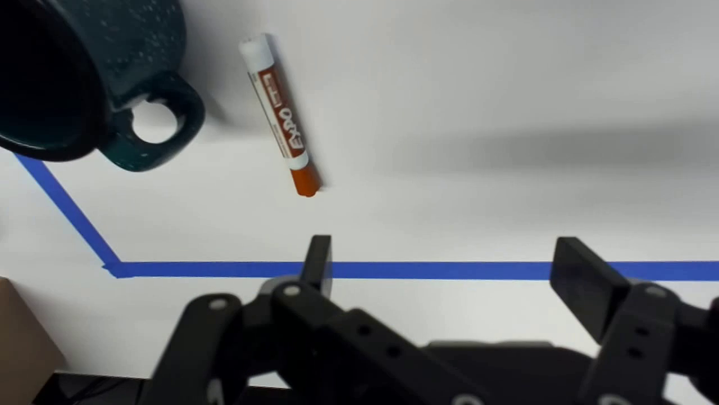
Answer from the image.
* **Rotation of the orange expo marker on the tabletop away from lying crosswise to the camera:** 75 deg
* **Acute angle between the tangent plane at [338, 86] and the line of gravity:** 90 deg
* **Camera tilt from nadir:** 42 deg
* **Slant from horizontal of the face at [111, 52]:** 89 deg
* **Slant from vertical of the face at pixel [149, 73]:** 2 deg
